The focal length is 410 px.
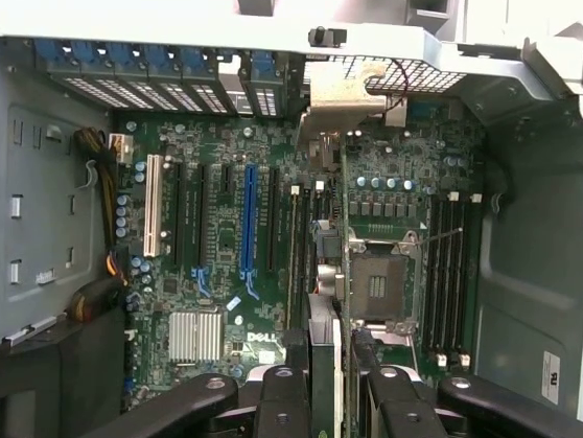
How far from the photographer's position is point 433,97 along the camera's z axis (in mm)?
333

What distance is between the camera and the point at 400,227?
0.360 m

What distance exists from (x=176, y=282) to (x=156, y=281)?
1.7 cm

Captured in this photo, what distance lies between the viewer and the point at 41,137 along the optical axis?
0.858 feet

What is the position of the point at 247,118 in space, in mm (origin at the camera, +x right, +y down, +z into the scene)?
(-38, -87, 358)

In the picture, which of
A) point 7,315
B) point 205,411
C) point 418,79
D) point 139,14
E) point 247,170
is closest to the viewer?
point 205,411

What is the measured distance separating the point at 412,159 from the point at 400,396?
0.290 meters

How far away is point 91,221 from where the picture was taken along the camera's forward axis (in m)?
0.331

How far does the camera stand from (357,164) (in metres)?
0.359

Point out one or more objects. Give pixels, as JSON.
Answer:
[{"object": "gpu", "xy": [325, 356]}]

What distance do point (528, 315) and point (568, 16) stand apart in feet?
0.964

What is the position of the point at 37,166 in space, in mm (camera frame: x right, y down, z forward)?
(-158, -32, 259)

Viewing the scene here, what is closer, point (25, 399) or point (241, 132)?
point (25, 399)

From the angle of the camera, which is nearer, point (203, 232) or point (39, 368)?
point (39, 368)

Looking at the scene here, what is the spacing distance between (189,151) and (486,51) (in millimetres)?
240

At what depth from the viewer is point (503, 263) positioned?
0.331 metres

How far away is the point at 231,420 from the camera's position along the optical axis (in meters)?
0.097

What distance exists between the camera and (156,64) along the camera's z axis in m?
0.243
